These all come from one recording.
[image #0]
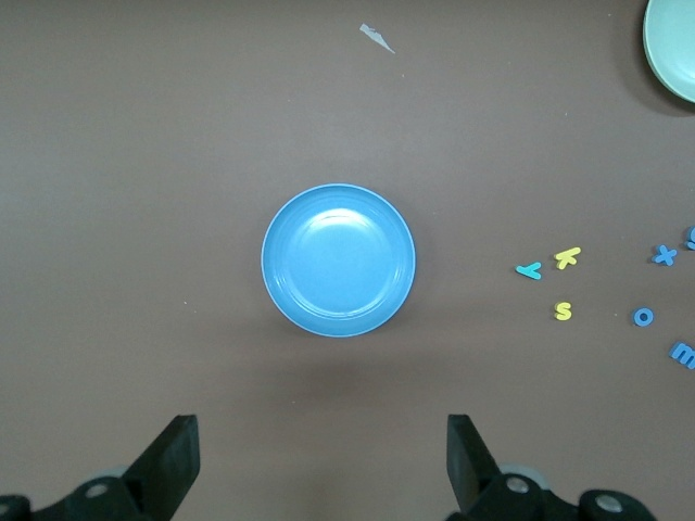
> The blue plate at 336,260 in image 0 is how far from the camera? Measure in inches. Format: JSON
{"result_in": 21.9}
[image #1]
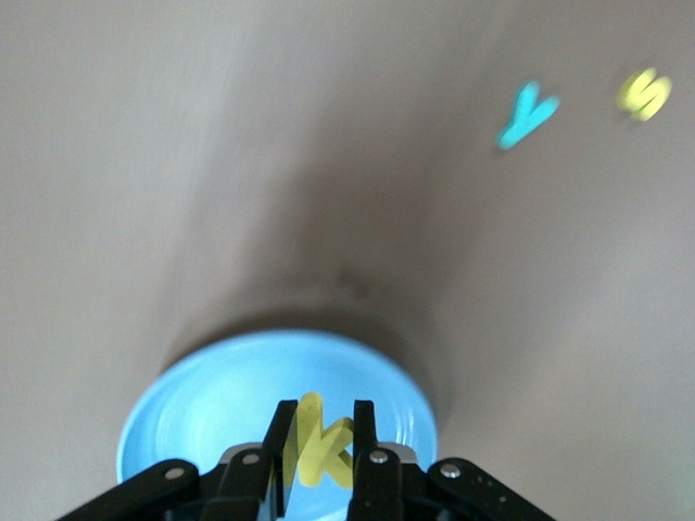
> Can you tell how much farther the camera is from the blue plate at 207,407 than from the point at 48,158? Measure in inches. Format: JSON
{"result_in": 2.0}
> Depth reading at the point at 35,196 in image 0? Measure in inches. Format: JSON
{"result_in": 22.0}
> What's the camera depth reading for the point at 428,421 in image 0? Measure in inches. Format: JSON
{"result_in": 23.0}
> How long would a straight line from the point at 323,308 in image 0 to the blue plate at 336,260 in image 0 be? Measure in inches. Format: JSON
{"result_in": 2.6}
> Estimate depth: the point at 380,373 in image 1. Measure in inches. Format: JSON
{"result_in": 10.2}
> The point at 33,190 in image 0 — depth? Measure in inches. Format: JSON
{"result_in": 21.9}
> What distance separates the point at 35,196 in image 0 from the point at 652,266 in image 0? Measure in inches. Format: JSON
{"result_in": 32.8}
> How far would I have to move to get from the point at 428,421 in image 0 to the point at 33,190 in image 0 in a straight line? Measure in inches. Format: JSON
{"result_in": 24.4}
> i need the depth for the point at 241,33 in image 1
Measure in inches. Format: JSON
{"result_in": 8.1}
